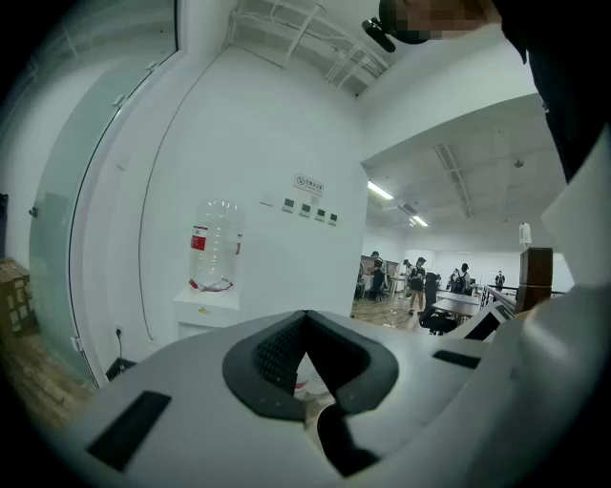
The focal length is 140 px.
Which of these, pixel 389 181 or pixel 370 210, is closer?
pixel 389 181

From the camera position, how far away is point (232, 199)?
33.09 inches

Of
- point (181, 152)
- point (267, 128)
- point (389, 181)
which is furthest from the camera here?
point (389, 181)

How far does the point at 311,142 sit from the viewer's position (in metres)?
1.113

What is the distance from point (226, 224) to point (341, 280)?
3.203 feet

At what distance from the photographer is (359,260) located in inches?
50.90

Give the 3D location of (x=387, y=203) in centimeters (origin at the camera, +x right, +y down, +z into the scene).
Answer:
(233.8, -110.8, 374.9)

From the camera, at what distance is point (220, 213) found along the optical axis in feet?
1.932

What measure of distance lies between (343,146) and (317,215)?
0.831 meters

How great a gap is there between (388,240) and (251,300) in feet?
14.780

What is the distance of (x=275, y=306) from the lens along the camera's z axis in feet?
3.077

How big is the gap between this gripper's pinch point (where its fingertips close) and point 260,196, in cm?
93.8

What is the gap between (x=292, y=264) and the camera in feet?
3.299

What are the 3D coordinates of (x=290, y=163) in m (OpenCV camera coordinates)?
(-0.114, -0.603, 1.021)

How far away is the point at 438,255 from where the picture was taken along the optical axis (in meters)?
3.715

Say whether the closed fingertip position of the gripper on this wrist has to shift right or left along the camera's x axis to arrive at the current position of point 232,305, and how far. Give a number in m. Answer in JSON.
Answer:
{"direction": "left", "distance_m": 0.345}

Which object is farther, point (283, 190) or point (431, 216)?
point (431, 216)

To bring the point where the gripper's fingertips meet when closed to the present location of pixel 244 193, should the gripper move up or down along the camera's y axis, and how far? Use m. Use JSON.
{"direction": "up", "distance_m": 0.374}

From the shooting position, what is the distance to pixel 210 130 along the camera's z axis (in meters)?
0.757

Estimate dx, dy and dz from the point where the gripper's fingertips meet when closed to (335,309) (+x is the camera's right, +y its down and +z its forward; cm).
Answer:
(24.9, 52.6, 104.8)

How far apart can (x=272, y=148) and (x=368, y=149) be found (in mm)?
1010

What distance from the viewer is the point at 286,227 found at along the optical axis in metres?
0.997

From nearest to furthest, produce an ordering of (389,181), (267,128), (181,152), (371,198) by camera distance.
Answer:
1. (181,152)
2. (267,128)
3. (389,181)
4. (371,198)

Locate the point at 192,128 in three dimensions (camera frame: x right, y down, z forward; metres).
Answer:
(-0.795, -0.803, 0.696)

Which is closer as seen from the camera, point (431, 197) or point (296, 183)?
point (296, 183)

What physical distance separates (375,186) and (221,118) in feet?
10.654

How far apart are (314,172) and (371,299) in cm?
361.5
